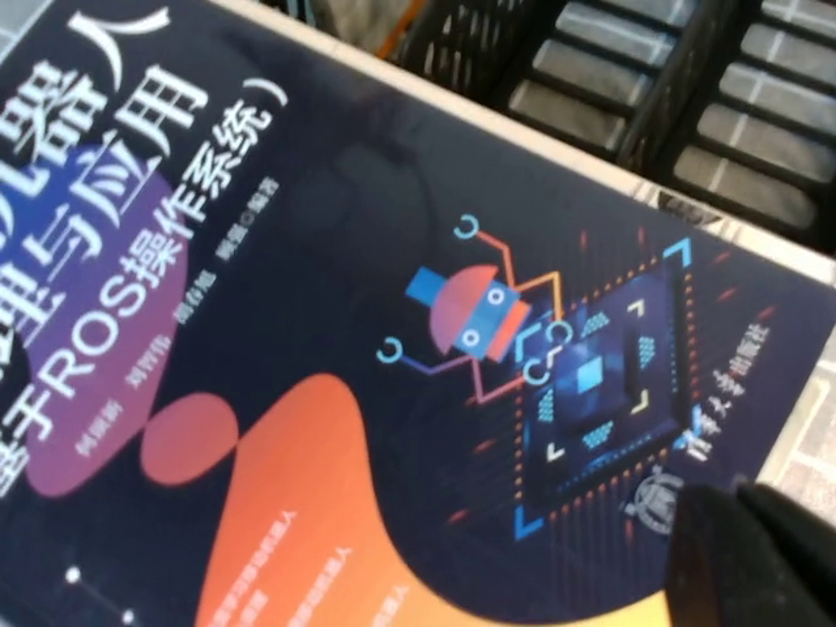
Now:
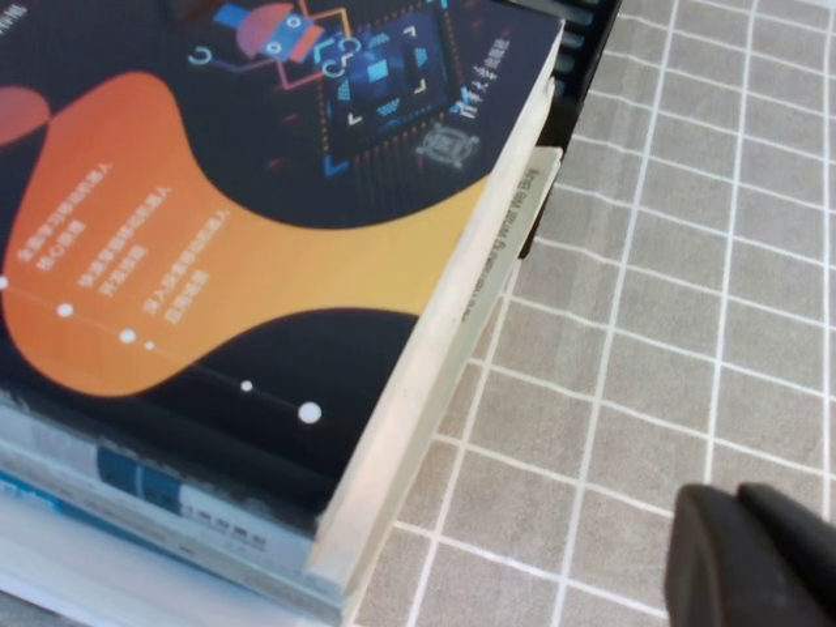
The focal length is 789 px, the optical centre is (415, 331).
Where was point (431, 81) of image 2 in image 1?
[656, 394]
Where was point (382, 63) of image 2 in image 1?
[596, 362]
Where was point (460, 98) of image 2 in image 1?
[690, 425]
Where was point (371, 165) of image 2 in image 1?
[569, 526]
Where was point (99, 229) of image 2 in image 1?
[280, 605]
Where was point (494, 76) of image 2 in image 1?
[740, 389]
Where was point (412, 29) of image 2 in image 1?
[639, 304]
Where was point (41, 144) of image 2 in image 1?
[229, 479]
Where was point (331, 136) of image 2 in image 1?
[525, 478]
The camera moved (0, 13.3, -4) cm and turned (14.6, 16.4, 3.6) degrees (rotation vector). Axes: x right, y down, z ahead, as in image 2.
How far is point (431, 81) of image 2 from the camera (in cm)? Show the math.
Same point in image 1: (656, 394)
Lens distortion: small
With the camera's turn undone = (656, 394) rotated by (-14.6, -16.4, -3.6) degrees = (438, 590)
Disparity in y = 590 - 81 = 509 px
Pixels from centre = 590 - 331 = 259 px
Depth = (focal length × move down - pixels from centre × move ahead) / disparity = (789 × 13.3 - 259 × (-4)) / 509 = (10493.7 - (-1036)) / 509 = 11529.7 / 509 = 22.7 cm
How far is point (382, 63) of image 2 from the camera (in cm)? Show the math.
Same point in image 1: (596, 362)
Lens distortion: small
With the camera's turn undone = (596, 362) rotated by (-14.6, -16.4, -3.6) degrees = (377, 563)
Disparity in y = 563 - 63 = 500 px
Pixels from centre = 563 - 331 = 232 px
Depth = (focal length × move down - pixels from centre × move ahead) / disparity = (789 × 13.3 - 232 × (-4)) / 500 = (10493.7 - (-928)) / 500 = 11421.7 / 500 = 22.8 cm
